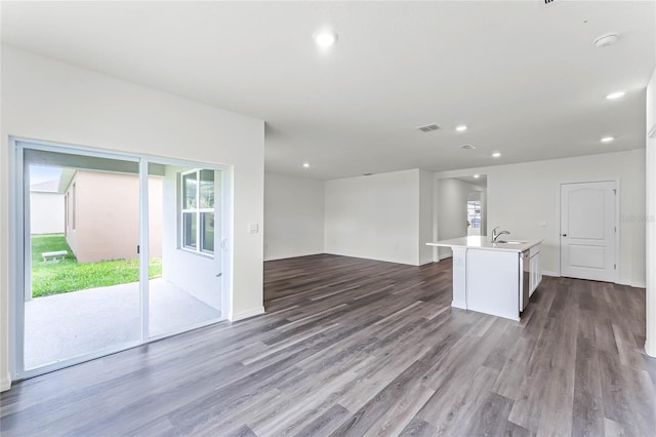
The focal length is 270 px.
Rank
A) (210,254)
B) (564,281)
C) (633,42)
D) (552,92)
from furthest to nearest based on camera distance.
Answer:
(564,281) → (210,254) → (552,92) → (633,42)

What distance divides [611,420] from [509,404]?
1.98 ft

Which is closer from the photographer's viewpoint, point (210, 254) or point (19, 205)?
point (19, 205)

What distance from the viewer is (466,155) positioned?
5859 mm

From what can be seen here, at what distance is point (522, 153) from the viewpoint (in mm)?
5629

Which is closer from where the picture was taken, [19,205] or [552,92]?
[19,205]

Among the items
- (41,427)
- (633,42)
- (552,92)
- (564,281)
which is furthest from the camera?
(564,281)

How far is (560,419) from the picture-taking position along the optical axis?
6.11ft

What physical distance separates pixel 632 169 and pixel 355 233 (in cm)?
649

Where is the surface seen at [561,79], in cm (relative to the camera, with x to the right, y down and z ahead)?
(225, -134, 264)

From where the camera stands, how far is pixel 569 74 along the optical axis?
8.36 feet

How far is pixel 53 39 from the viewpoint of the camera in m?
2.10

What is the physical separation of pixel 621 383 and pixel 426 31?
3211 millimetres

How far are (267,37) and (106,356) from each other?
10.7 ft

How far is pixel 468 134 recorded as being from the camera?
441 cm

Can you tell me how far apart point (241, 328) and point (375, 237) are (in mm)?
5898

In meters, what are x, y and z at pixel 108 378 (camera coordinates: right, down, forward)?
(-1.87, 1.36, 2.33)

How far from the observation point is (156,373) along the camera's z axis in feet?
7.86

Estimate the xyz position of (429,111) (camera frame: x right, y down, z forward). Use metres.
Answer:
(1.29, -1.35, 3.46)

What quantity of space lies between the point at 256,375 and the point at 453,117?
12.4 feet

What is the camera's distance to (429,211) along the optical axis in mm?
8023

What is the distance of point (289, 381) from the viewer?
2.29 metres

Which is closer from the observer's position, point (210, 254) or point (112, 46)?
point (112, 46)
